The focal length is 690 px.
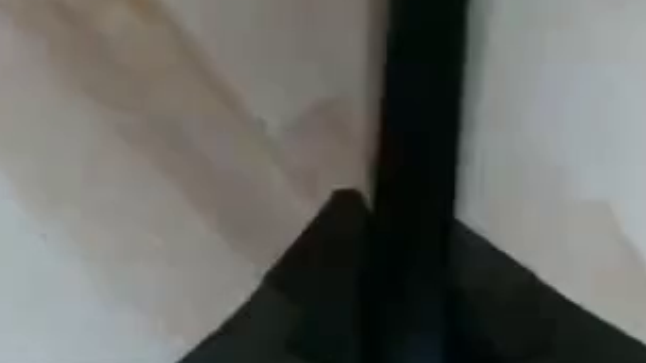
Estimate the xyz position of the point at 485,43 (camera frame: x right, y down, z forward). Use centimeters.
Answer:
(3.1, -2.6, 12.8)

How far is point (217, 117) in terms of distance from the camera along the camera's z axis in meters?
0.13

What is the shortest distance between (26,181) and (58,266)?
0.02 metres

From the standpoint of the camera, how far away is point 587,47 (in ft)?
0.43

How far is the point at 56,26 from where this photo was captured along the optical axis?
4.73 inches

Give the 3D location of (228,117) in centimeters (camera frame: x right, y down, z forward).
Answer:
(-1.8, -1.2, 13.0)

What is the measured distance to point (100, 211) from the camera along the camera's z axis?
0.14 meters

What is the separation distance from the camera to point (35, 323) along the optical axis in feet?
0.47

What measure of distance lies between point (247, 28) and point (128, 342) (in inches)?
2.76

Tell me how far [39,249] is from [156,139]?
3.3 centimetres

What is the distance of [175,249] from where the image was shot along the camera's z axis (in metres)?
0.14

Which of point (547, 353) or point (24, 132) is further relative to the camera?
point (24, 132)

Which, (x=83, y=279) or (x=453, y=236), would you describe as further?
(x=83, y=279)

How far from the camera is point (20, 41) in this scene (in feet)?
0.40

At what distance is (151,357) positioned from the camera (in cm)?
14.7

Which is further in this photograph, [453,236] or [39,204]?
[39,204]

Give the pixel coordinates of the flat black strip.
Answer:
(419,183)
